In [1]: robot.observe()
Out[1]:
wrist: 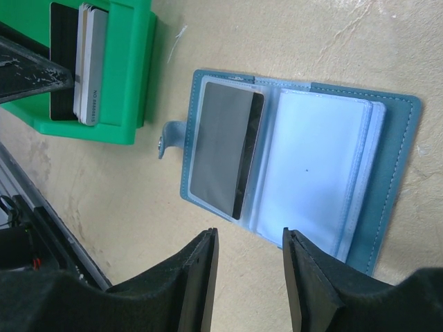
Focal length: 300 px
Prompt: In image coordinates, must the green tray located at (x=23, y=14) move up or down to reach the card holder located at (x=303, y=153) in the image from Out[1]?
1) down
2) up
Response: 1

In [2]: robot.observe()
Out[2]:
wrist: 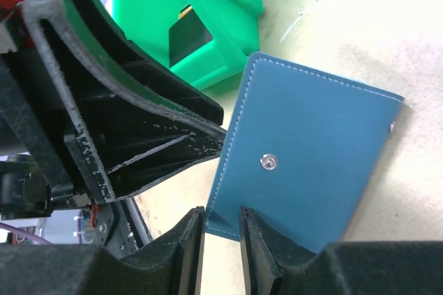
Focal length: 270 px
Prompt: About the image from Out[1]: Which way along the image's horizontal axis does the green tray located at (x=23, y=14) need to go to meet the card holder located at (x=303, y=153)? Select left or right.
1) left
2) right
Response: 2

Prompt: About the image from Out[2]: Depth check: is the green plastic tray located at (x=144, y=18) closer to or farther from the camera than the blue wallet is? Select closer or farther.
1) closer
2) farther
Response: 2

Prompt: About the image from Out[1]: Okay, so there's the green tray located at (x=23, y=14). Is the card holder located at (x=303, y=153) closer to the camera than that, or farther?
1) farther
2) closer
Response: 2

